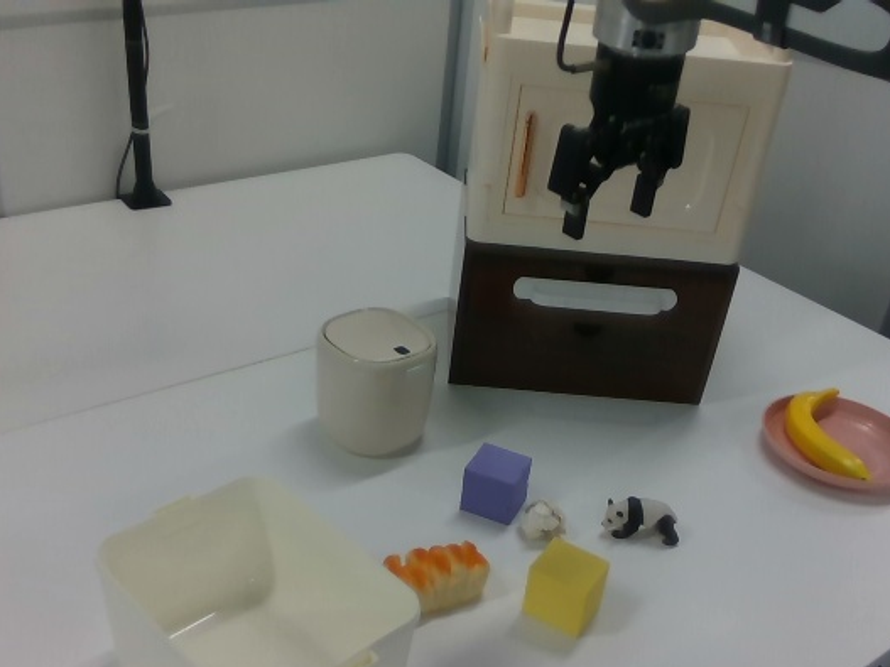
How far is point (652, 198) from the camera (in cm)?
98.2
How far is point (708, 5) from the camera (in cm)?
68.2
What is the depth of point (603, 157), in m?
0.913
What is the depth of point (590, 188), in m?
0.914
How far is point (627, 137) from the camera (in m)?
0.905
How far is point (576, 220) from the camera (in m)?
0.934
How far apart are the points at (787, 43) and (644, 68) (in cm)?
21.0
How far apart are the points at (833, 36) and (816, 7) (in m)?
0.020
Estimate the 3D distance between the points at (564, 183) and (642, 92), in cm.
10.0
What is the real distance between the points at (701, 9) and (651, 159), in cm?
26.1
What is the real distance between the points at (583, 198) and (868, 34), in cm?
32.5
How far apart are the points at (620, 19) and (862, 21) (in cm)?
25.4
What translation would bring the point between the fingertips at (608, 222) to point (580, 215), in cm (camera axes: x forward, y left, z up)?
-4.3, 3.4, -0.2
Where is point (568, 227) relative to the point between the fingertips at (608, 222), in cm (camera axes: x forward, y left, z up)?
-3.5, 4.3, -1.1
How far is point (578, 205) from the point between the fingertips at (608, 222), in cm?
6.4
